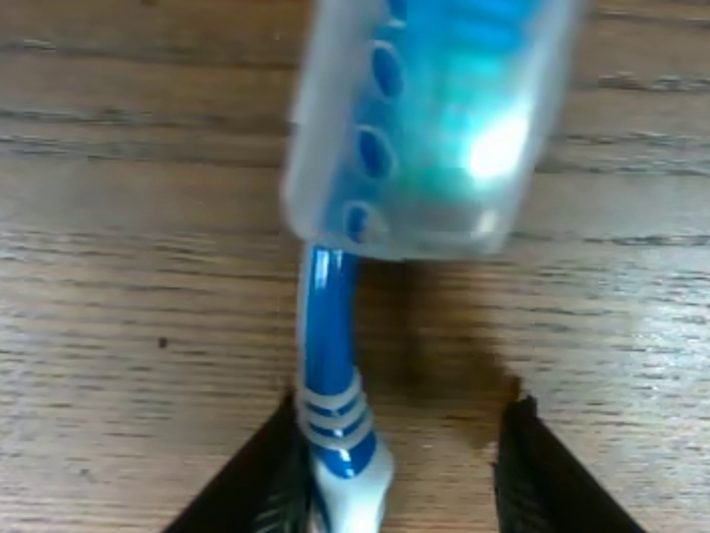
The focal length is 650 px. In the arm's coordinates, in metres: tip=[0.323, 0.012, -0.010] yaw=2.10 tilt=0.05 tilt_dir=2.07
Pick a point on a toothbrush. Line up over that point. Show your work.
Toothbrush: pixel (332, 372)
Spot straight below the gripper: (400, 426)
Offset right in the image ≈ -0.009 m
Offset up in the image ≈ 0.017 m
Image right, in the arm's axes = (cos(yaw), sin(yaw)) = (cos(2.10), sin(2.10)) = (-0.505, 0.863)
Image up, in the arm's axes = (-sin(yaw), cos(yaw)) = (-0.863, -0.505)
Move = offset right × image right + offset up × image up = -0.009 × (-0.505, 0.863) + 0.017 × (-0.863, -0.505) = (-0.010, -0.016) m
New position = tip + move = (0.323, 0.012) + (-0.010, -0.016) = (0.313, -0.004) m
Length of the move = √((-0.010)² + (-0.016)²) = 0.019 m
Already lined up (within 0.02 m)? 0.019 < 0.02, so yes
